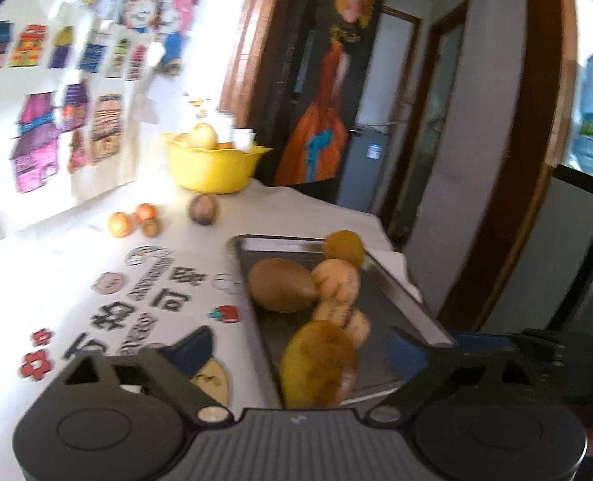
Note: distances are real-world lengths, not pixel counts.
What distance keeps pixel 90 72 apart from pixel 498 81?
55.75 inches

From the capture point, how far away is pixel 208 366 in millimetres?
193

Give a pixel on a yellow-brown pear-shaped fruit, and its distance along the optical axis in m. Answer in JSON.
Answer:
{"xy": [318, 364], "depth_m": 0.164}

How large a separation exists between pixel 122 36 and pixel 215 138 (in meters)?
0.245

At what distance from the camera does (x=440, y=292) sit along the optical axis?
4.142ft

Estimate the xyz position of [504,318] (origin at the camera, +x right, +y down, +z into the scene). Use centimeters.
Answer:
(61.6, 22.0, 68.2)

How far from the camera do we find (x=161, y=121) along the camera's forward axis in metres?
0.506

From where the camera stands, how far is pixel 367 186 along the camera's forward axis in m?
2.033

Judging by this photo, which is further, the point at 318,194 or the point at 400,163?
the point at 400,163

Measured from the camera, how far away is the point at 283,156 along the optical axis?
982 millimetres

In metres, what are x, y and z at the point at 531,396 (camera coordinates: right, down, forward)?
(0.059, 0.038, 0.047)

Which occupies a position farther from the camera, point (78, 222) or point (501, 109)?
point (501, 109)

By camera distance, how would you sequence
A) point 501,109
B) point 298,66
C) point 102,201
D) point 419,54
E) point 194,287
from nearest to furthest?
point 194,287 → point 102,201 → point 298,66 → point 501,109 → point 419,54

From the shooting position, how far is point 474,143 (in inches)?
45.19

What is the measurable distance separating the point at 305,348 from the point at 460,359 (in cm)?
10.7

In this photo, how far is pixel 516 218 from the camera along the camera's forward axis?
715 millimetres

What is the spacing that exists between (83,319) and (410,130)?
253.0 cm

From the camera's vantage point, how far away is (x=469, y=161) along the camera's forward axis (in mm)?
1177
